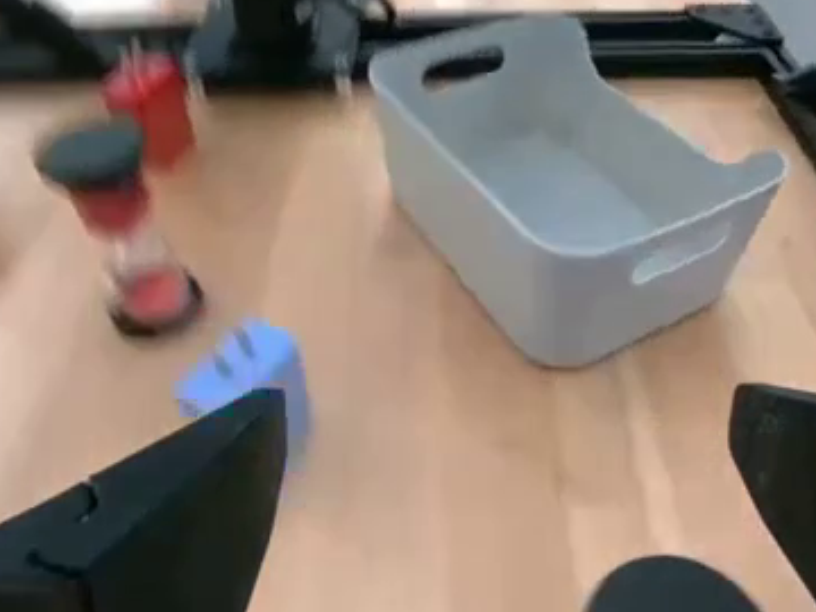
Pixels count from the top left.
- remaining stroke from fingertips to the red block @ 146,87: 361 millimetres
- lateral correction for the red block @ 146,87: 193 millimetres left
